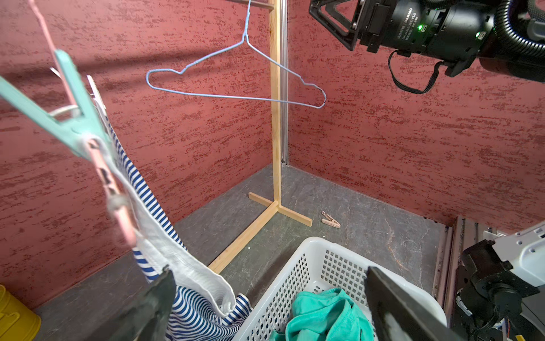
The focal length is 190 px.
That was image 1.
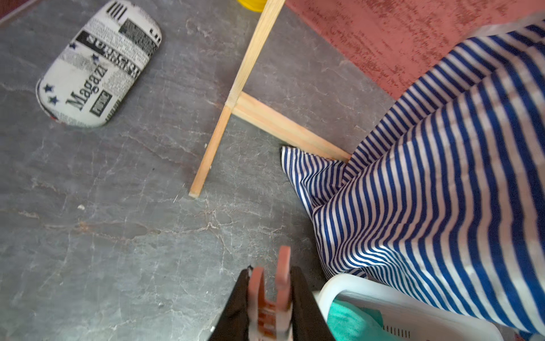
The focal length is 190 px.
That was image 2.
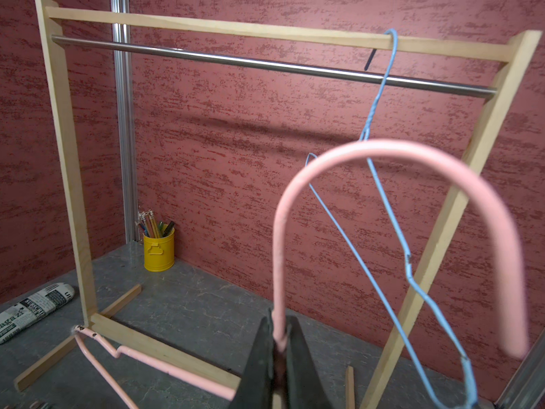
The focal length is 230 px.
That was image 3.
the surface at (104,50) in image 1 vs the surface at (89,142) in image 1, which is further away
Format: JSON {"estimate": "surface at (104,50) in image 1"}
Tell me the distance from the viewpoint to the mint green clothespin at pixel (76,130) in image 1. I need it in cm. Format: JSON {"estimate_cm": 10.2}
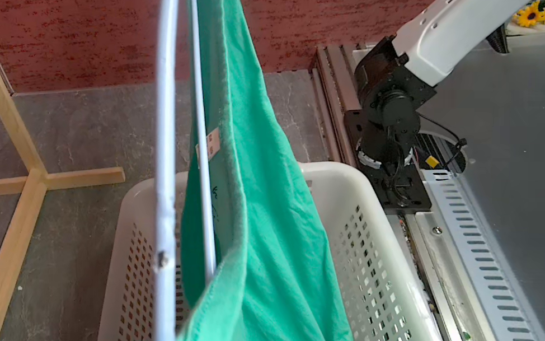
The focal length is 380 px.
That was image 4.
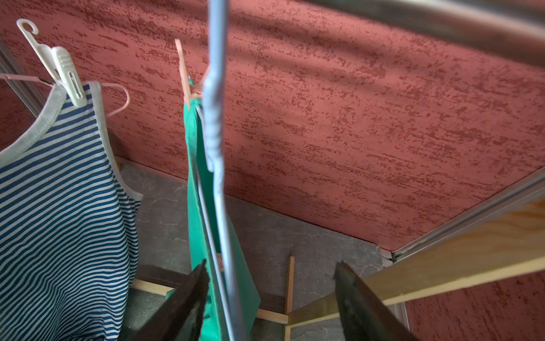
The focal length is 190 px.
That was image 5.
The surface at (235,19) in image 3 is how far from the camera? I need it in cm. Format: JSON {"estimate_cm": 55.4}
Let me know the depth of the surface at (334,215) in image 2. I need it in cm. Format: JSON {"estimate_cm": 24.9}
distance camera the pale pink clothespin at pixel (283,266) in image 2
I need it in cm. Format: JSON {"estimate_cm": 8.5}
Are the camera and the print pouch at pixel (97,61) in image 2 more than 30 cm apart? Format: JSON {"estimate": false}
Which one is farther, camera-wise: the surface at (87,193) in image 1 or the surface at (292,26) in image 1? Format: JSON {"estimate": "surface at (292,26) in image 1"}
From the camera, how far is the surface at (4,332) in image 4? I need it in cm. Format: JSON {"estimate_cm": 38.1}
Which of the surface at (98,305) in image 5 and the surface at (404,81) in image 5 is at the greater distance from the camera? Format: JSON {"estimate": "surface at (98,305) in image 5"}
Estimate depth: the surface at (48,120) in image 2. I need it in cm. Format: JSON {"estimate_cm": 20.1}
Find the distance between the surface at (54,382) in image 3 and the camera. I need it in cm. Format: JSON {"estimate_cm": 44.3}
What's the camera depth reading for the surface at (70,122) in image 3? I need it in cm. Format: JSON {"estimate_cm": 39.4}
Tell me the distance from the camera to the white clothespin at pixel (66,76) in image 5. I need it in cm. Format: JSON {"estimate_cm": 19.6}
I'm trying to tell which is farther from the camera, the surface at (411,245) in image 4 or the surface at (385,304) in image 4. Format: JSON {"estimate": "surface at (411,245) in image 4"}
